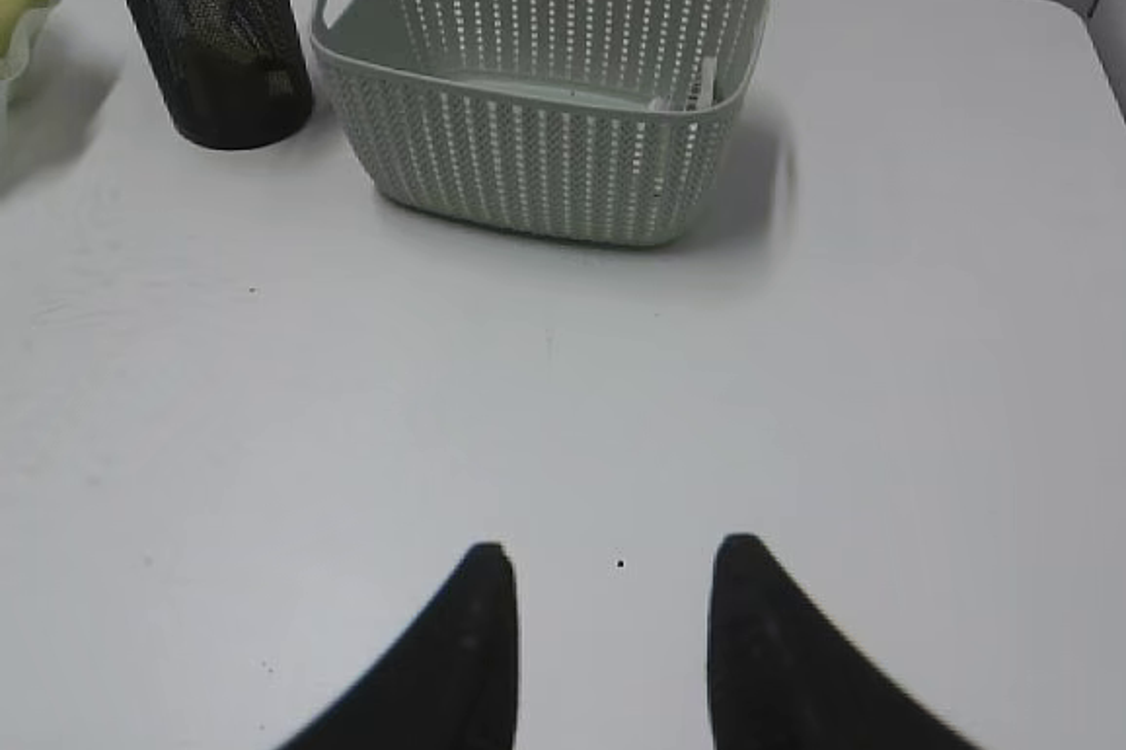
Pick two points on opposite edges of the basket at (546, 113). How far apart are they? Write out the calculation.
Actual span ≈ 18.2 cm
Edge pixels: (339, 117), (737, 117)
Span in the image = 737 - 339 = 398 px
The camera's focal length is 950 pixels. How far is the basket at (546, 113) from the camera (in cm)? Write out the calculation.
Distance from the camera = focal length * actual span / span in the image = 950 * 18.2 / 398 = 43.4 cm
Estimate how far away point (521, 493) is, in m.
0.386
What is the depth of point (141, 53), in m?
0.556
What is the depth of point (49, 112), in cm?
52.1
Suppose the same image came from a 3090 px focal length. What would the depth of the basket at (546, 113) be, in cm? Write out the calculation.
Distance from the camera = focal length * actual span / span in the image = 3090 * 18.2 / 398 = 141.3 cm
